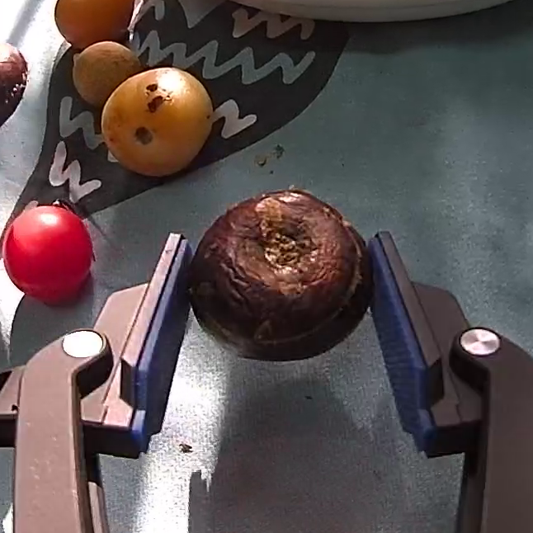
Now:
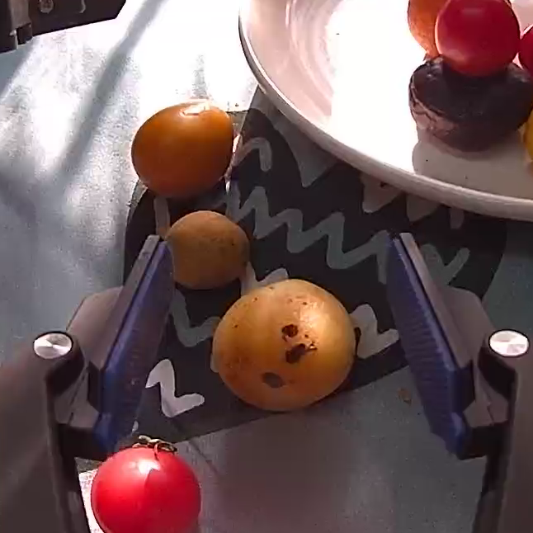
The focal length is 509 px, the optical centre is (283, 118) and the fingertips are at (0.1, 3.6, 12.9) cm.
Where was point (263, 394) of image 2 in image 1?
[139, 154]
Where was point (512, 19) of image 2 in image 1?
out of view
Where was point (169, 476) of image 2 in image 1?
[65, 227]
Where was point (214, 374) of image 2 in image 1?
[108, 158]
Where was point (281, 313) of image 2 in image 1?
[148, 78]
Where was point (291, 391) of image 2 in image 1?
[160, 144]
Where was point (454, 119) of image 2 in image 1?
out of view
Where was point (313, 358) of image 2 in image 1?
[171, 109]
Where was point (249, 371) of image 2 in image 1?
[125, 128]
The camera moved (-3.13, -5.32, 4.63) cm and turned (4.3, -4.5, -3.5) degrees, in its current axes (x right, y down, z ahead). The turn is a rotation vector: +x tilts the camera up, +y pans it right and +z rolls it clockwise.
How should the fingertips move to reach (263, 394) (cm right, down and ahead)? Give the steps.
Match in image 1: (139, 154)
Lens distortion: too large to triangulate
Estimated depth ≈ 12.2 cm
Right of the camera ≈ -0.5 cm
Down from the camera ≈ 7.4 cm
From the fingertips = (right, down, depth) − fingertips = (-0.5, 7.4, 12.2) − (0.1, 3.6, 12.9) = (-0.6, 3.8, -0.7) cm
If I closed now, would that point be between the fingertips? no
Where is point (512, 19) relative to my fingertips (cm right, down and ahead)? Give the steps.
Match in image 1: out of view, so can't triangulate
Estimated depth ≈ 15.8 cm
Right of the camera ≈ 7.8 cm
Down from the camera ≈ -3.4 cm
From the fingertips = (right, down, depth) − fingertips = (7.8, -3.4, 15.8) − (0.1, 3.6, 12.9) = (7.7, -7.0, 2.9) cm
If I closed now, would that point be between the fingertips? no
